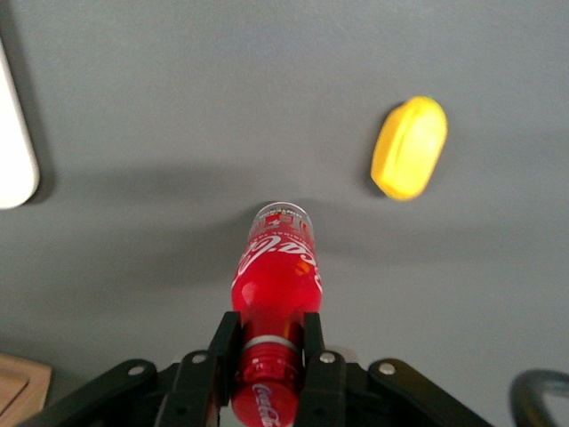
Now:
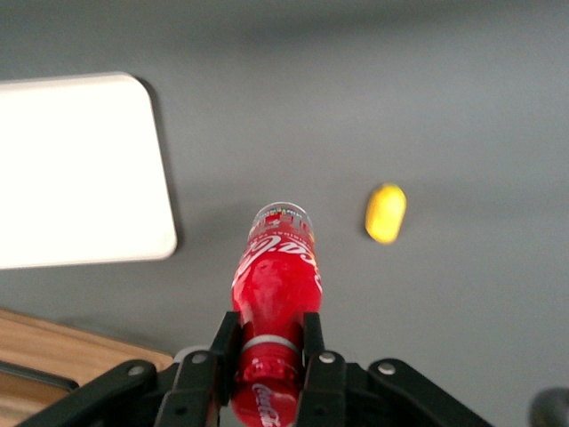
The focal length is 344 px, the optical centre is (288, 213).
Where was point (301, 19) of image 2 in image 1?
out of view
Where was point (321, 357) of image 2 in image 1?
on the gripper
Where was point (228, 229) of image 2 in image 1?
[134, 167]
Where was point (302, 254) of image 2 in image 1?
moved
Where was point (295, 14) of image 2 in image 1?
out of view
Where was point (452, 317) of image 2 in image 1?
[487, 327]
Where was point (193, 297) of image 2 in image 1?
[80, 279]
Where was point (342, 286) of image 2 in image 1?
[325, 274]
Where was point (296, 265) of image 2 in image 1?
moved
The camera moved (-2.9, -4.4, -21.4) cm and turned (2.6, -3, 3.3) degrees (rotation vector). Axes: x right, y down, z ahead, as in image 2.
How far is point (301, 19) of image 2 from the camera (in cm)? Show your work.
Same point in image 1: out of view, so can't triangulate
Depth: about 43.3 cm
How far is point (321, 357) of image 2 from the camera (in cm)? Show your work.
Same point in image 1: it moves with the camera, so can't triangulate
Depth: about 10.8 cm
